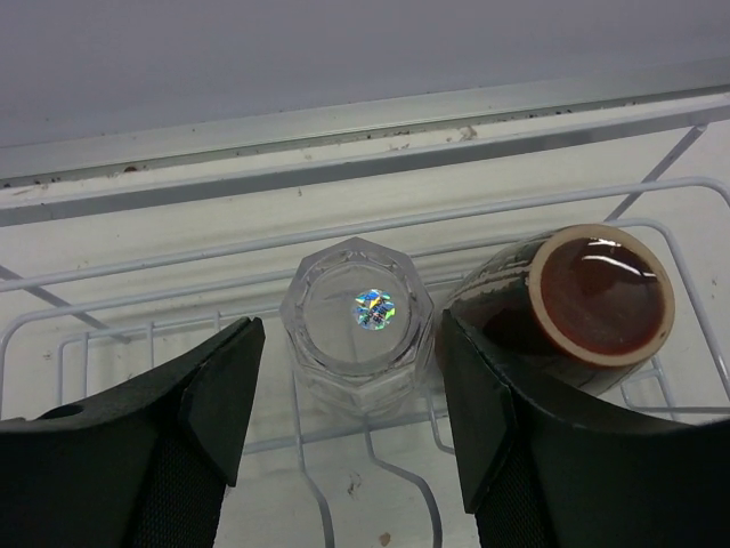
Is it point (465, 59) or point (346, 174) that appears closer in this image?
point (346, 174)

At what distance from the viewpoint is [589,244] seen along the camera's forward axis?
0.127m

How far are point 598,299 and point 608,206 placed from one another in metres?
0.156

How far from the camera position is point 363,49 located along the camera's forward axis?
0.243m

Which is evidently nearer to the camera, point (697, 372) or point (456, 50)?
point (697, 372)

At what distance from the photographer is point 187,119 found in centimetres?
26.8

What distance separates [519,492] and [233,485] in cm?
8.3

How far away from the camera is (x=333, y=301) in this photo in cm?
13.9

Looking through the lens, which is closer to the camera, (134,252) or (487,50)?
(134,252)

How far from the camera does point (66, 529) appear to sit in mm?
60

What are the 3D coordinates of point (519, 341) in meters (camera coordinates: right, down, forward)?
(0.043, 0.019, 0.129)

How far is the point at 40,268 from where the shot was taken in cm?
23.2

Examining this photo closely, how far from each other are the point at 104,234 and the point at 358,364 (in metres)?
0.181

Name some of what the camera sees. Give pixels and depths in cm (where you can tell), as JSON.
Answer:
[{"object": "clear glass", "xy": [357, 325]}, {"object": "dark brown cup", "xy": [587, 303], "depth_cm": 12.3}]

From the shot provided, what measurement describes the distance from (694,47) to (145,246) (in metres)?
0.360

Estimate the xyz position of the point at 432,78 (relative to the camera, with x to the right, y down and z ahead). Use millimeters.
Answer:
(37, -123, 272)

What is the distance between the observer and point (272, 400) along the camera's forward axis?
0.216 m

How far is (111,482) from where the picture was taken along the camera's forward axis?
2.58 inches
